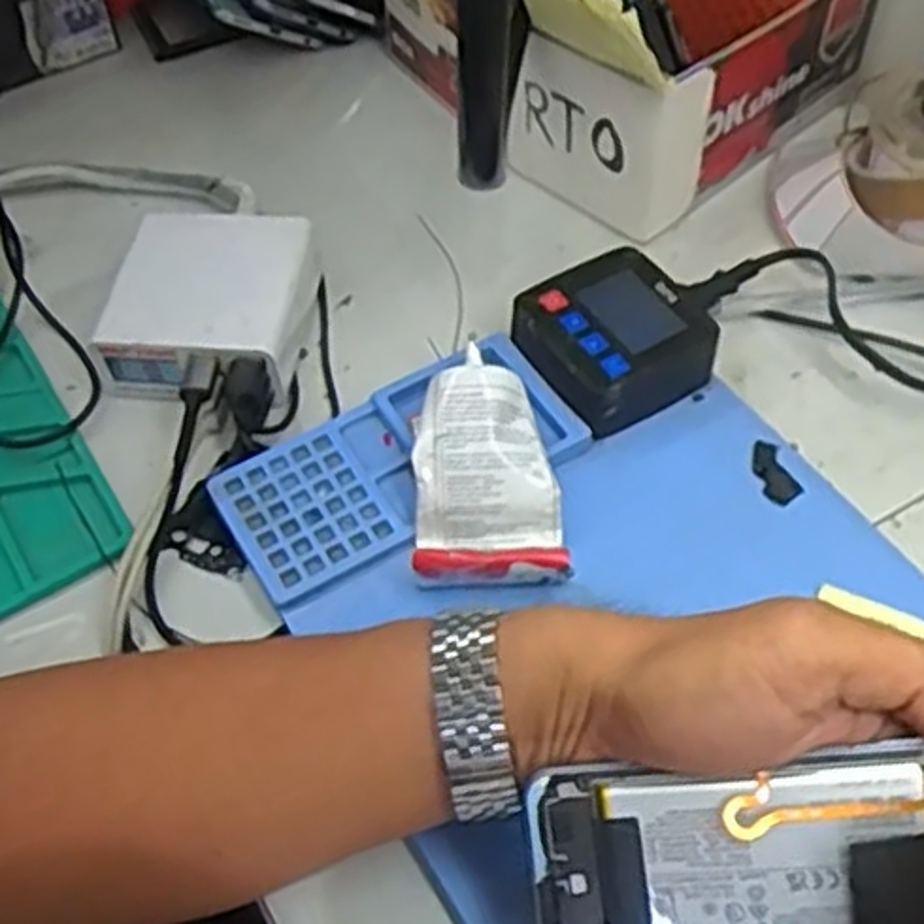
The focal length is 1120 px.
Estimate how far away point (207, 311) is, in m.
0.51
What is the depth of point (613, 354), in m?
0.49
